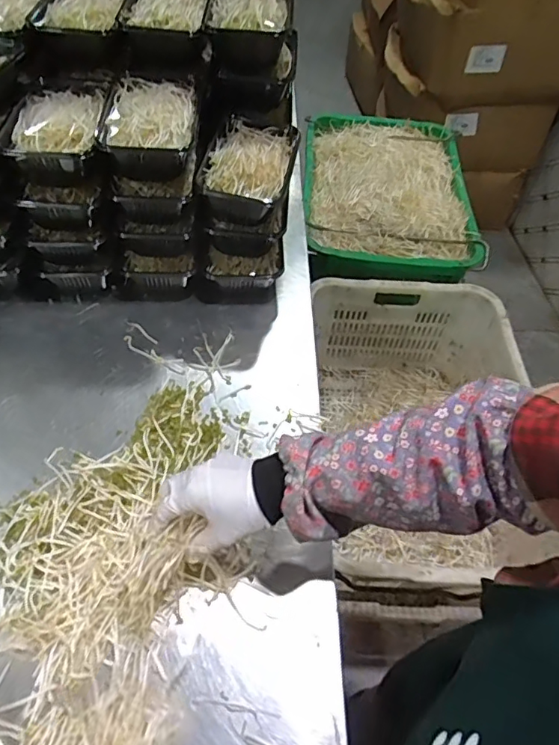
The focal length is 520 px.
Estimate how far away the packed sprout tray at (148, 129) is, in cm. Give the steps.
Edges: (148, 80), (148, 180)
Physical size ~ 13.4 cm
Size in pixels = 180 - 80 = 100 px
Depth = focal length * physical size / size in pixels = 520 * 13.4 / 100 = 69.7 cm
